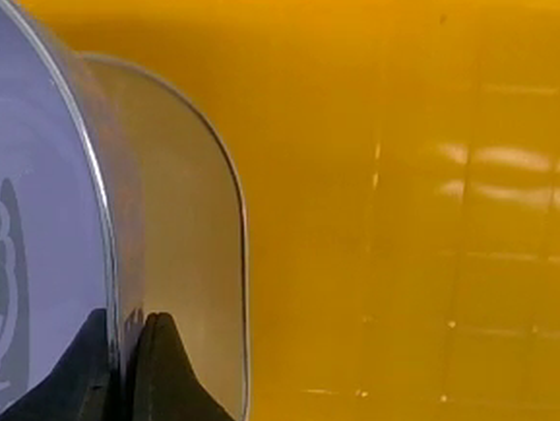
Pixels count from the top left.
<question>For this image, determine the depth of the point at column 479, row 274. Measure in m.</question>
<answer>I'd say 0.258 meters.</answer>
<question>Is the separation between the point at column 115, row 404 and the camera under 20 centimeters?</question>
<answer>yes</answer>
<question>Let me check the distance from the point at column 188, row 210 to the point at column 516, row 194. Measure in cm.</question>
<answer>Best guess: 10.6 centimeters.</answer>
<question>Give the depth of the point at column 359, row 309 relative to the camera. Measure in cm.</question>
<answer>Estimated at 25.6 centimeters.</answer>
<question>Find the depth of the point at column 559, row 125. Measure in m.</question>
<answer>The depth is 0.256 meters.</answer>
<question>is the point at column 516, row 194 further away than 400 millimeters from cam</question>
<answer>no</answer>
